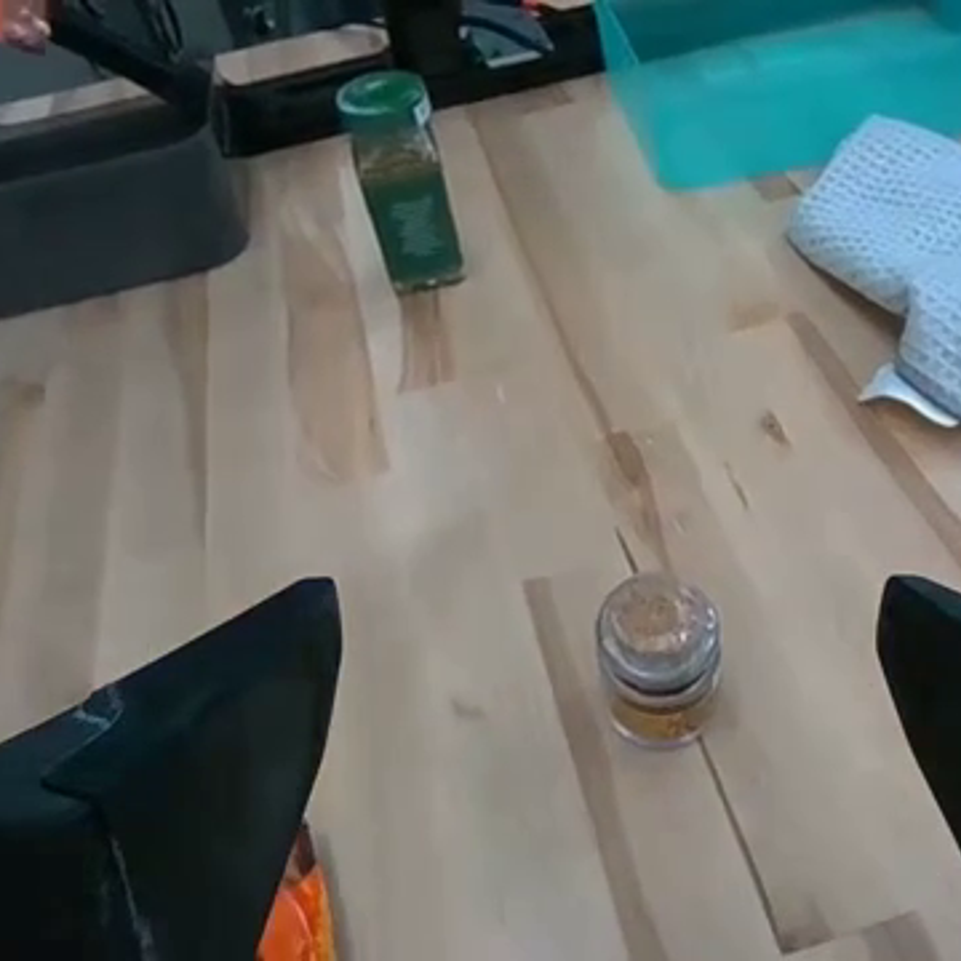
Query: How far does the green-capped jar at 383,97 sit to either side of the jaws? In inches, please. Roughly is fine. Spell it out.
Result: Four inches left.
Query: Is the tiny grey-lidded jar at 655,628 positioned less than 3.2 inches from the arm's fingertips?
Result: No.
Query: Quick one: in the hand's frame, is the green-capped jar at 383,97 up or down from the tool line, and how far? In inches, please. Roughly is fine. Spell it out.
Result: Three inches up.
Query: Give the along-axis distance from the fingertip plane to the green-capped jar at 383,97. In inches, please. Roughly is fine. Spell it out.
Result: Fourteen inches.
